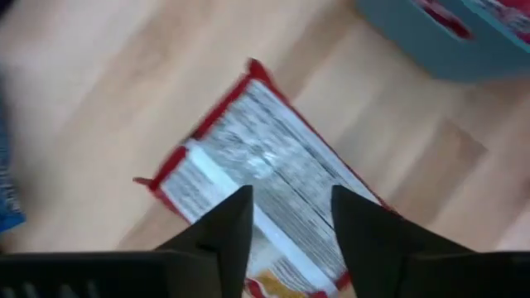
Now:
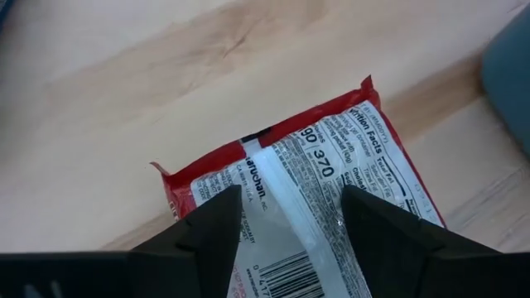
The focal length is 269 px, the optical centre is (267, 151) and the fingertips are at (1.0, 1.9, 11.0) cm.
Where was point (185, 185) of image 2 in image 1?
[158, 188]
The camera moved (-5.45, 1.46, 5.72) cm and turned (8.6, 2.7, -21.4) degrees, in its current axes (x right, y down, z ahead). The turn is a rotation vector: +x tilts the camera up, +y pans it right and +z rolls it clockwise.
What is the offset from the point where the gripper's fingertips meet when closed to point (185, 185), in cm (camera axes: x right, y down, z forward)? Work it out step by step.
In image 1: (158, 188)
Lens distortion: small
With the camera's turn undone = (158, 188) rotated by (-8.6, -2.7, 21.4) degrees = (127, 183)
Shift in x = 127 - 185 = -58 px
Pixels from centre = 127 - 267 = -140 px
Depth = (focal length · move right - pixels from centre · move ahead) / shift = (269 · (-5.45) - (-140) · 5.72) / (-58) = (-1466.05 - (-800.8)) / (-58) = -665.25 / (-58) = 11.5 cm
Right of the camera = (x - centre x) · depth / focal length = (185 - 267) · 11.5 / 269 = -3.5 cm
Down from the camera = (y - centre y) · depth / focal length = (185 - 151) · 11.5 / 269 = 1.5 cm
From the fingertips = (right, down, depth) - fingertips = (-3.5, 1.5, 11.5) - (1.0, 1.9, 11.0) = (-4.5, -0.4, 0.5) cm
Is that point where the fingertips would close? maybe
